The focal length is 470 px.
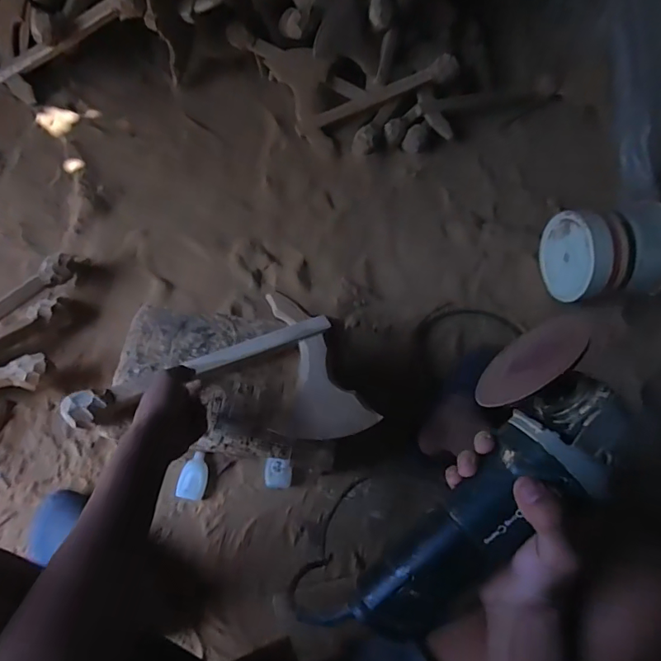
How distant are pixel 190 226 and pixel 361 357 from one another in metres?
0.45

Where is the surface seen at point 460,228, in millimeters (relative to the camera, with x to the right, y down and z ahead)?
(288, -226, 1077)

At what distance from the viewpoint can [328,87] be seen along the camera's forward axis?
109.3 cm

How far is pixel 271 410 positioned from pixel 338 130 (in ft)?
2.34

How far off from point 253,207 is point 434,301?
16.91 inches

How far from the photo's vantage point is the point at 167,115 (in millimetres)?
1095

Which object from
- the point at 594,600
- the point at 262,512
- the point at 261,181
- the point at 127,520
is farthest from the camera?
the point at 261,181

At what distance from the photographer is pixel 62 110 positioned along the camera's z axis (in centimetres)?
102.9

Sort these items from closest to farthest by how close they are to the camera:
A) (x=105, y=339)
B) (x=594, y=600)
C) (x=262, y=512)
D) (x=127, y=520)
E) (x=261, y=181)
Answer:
(x=594, y=600) → (x=127, y=520) → (x=262, y=512) → (x=105, y=339) → (x=261, y=181)

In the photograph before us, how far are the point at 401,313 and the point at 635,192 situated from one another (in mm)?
583

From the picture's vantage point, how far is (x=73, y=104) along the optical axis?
3.436ft

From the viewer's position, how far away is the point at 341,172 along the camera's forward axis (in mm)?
1097

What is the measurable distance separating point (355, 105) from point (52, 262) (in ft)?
2.35

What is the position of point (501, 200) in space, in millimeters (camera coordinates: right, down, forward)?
(390, -295, 1111)

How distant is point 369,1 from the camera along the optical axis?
103.8cm

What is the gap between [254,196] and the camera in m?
1.03

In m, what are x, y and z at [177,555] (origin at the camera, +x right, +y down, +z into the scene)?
(-0.238, 0.351, 0.710)

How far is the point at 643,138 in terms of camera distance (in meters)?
1.03

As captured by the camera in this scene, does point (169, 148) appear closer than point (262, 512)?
No

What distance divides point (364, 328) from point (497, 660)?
2.126 feet

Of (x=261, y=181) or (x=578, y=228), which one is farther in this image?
(x=261, y=181)

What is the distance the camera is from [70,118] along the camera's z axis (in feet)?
3.37

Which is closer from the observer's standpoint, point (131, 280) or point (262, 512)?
point (262, 512)
